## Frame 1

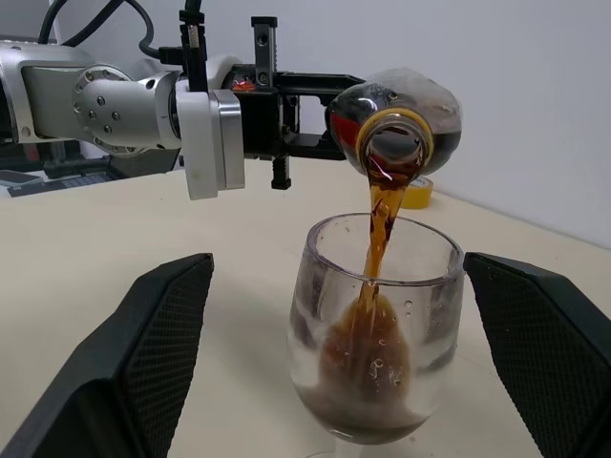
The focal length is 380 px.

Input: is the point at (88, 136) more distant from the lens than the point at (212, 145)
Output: Yes.
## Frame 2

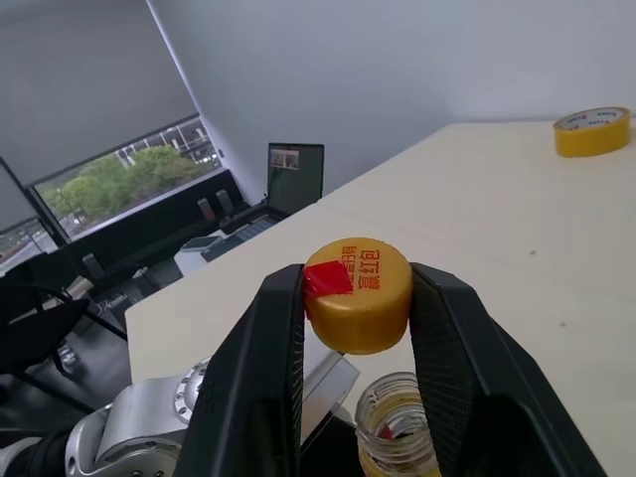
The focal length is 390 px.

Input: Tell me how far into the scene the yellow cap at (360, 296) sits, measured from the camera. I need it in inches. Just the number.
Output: 3.4
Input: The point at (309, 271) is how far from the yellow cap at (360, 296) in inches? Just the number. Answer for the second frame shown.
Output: 0.6
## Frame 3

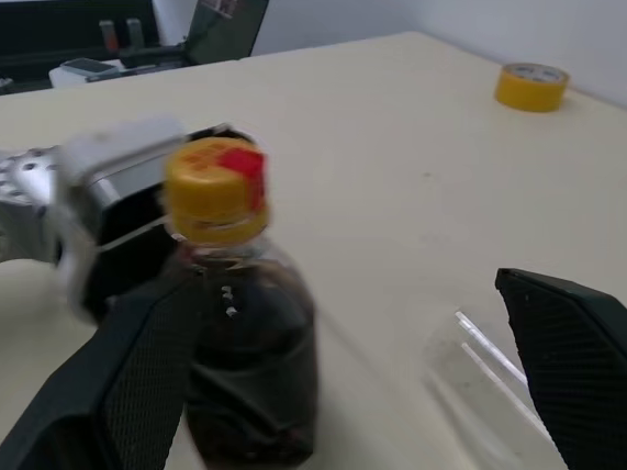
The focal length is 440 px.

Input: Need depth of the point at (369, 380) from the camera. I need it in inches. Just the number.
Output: 10.4
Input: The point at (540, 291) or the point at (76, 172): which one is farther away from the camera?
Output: point at (76, 172)
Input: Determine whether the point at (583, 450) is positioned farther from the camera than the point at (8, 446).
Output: Yes.
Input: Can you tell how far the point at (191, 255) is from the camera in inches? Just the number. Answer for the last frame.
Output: 5.0
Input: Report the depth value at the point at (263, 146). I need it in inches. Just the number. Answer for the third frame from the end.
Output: 8.7
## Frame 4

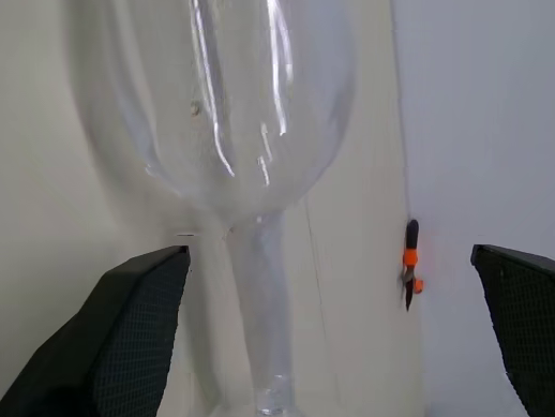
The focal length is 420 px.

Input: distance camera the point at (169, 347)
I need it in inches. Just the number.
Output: 3.5
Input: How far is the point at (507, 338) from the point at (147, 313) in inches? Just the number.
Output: 2.9
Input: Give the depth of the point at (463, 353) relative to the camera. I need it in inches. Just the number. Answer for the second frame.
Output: 2.5
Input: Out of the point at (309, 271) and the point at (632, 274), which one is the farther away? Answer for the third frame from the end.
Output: point at (632, 274)
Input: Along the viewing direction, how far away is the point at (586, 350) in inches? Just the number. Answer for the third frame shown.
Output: 2.8
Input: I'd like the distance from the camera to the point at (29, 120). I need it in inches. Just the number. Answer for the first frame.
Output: 9.2
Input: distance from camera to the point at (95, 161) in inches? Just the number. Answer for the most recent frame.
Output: 4.7
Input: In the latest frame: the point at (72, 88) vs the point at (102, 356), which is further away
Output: point at (72, 88)
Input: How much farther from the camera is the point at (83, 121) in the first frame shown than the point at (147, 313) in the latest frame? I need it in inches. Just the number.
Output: 6.1
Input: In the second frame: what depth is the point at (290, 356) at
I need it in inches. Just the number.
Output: 2.5
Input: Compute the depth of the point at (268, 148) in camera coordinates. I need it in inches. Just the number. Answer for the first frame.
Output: 8.7
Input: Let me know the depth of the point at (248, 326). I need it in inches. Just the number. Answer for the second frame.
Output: 2.8
